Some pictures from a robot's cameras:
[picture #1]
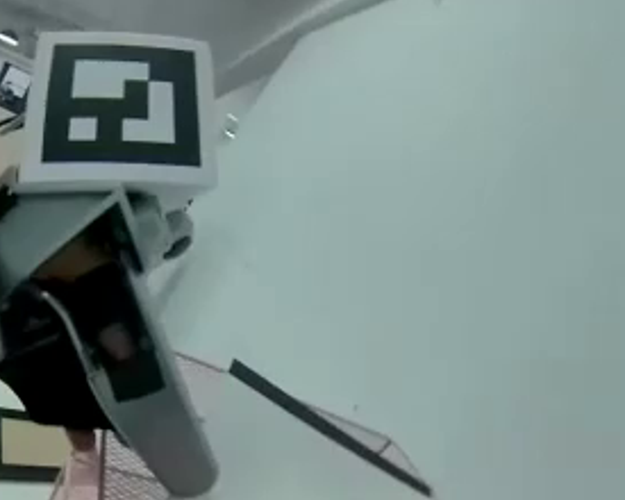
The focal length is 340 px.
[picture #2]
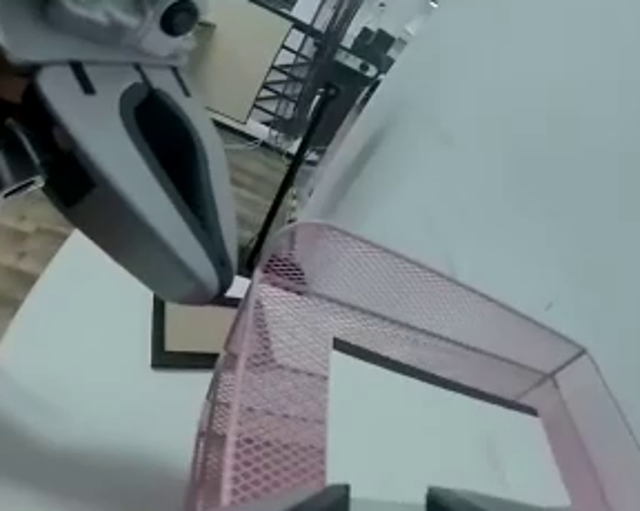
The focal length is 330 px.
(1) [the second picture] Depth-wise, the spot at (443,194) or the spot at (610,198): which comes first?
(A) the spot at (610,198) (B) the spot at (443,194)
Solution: A
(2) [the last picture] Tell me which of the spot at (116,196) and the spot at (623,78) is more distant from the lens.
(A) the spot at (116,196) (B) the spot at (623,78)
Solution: B
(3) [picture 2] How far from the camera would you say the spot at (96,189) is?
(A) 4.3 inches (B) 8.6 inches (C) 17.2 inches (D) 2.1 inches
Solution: A
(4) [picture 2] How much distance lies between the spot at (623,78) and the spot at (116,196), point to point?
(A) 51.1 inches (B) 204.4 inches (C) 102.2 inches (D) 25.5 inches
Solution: D
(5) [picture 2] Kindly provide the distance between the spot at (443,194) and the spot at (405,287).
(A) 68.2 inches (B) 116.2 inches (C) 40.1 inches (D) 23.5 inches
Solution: D
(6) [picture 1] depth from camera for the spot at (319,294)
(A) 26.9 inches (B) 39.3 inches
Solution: A
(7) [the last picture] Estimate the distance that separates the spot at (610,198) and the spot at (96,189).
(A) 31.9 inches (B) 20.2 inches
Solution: B
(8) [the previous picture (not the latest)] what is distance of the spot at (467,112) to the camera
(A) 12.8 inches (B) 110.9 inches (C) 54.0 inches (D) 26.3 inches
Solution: D
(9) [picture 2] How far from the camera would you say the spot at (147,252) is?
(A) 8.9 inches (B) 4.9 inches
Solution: B
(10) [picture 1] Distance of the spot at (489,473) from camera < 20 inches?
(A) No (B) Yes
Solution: B
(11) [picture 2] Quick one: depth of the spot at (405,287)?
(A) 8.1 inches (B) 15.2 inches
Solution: A
